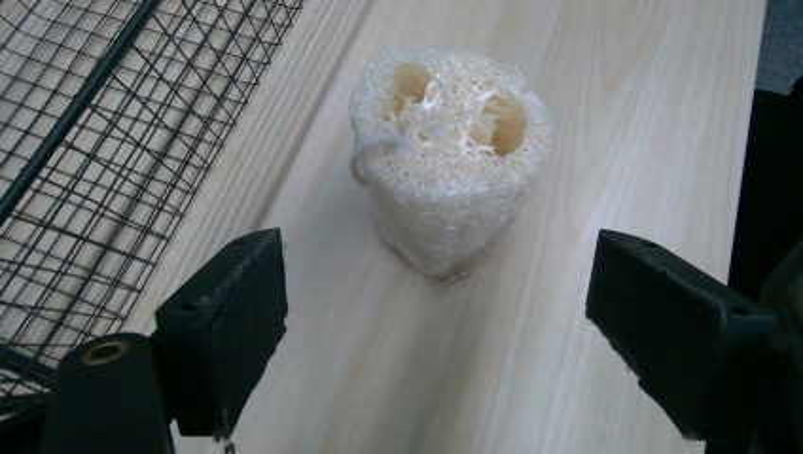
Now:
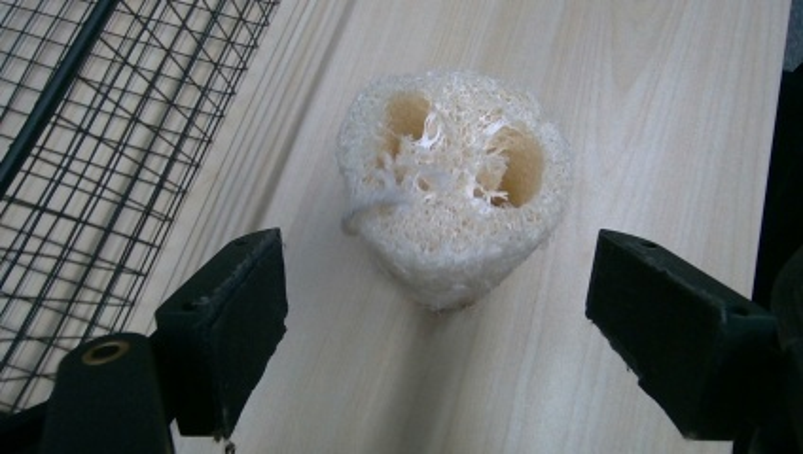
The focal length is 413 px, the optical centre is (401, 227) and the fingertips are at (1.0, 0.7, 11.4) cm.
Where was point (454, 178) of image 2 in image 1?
[449, 131]
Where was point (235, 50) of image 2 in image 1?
[262, 46]
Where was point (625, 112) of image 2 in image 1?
[612, 110]
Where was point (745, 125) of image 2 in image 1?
[721, 125]
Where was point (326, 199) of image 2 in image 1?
[336, 178]
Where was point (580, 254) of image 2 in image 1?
[568, 235]
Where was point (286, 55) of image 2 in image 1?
[307, 52]
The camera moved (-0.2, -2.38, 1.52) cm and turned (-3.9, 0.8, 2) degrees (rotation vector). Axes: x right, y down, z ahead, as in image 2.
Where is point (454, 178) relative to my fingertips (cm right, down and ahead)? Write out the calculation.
Same point in image 1: (449, 131)
Lens distortion: small
Without the rotation = (449, 131) rotated by (3.9, -0.8, -2) degrees = (440, 99)
Disparity in y = 99 - 178 = -79 px
Pixels from centre = 99 - 227 = -128 px
Depth = (focal length * move down - pixels from centre * move ahead) / disparity = (413 * (-2.38) - (-128) * 1.52) / (-79) = (-982.94 - (-194.56)) / (-79) = -788.38 / (-79) = 10.0 cm
Right of the camera = (x - centre x) * depth / focal length = (454 - 401) * 10.0 / 413 = 1.3 cm
Down from the camera = (y - centre y) * depth / focal length = (178 - 227) * 10.0 / 413 = -1.2 cm
Offset = (right, down, depth) - fingertips = (1.3, -1.2, 10.0) - (1.0, 0.7, 11.4) = (0.3, -1.9, -1.4) cm
Would closing now pinch that exact spot? no
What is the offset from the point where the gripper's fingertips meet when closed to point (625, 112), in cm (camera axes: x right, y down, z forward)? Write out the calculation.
Same point in image 1: (612, 110)
Lens distortion: small
Without the rotation = (612, 110) rotated by (3.9, -0.8, -2) degrees = (605, 73)
Disparity in y = 73 - 112 = -39 px
Pixels from centre = 73 - 227 = -154 px
Depth = (focal length * move down - pixels from centre * move ahead) / disparity = (413 * (-2.38) - (-154) * 1.52) / (-39) = (-982.94 - (-234.08)) / (-39) = -748.86 / (-39) = 19.2 cm
Right of the camera = (x - centre x) * depth / focal length = (625 - 401) * 19.2 / 413 = 10.4 cm
Down from the camera = (y - centre y) * depth / focal length = (112 - 227) * 19.2 / 413 = -5.3 cm
Offset = (right, down, depth) - fingertips = (10.4, -5.3, 19.2) - (1.0, 0.7, 11.4) = (9.4, -6.0, 7.8) cm
Would closing now pinch that exact spot? no
